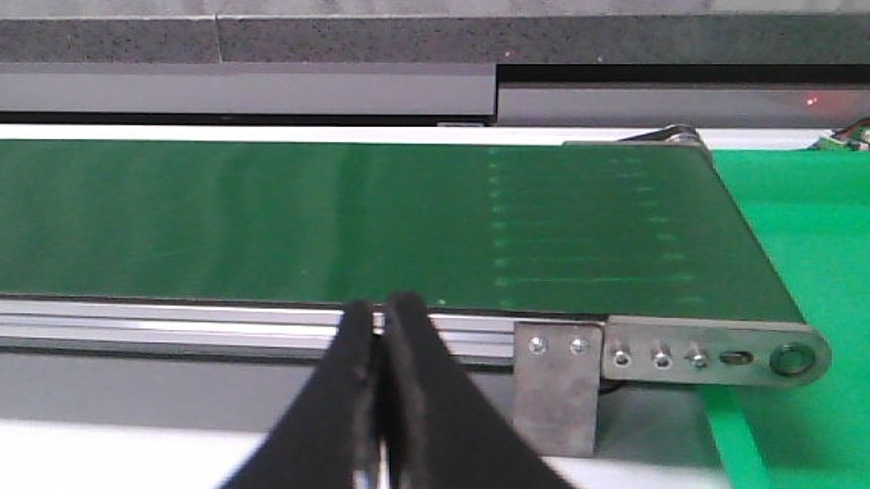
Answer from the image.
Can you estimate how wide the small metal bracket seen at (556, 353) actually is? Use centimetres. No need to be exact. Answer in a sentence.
The breadth of the small metal bracket seen at (556, 353) is about 3 cm.
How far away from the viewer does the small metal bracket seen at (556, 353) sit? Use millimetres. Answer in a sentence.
From where the picture was taken, the small metal bracket seen at (556, 353) is about 293 mm away.
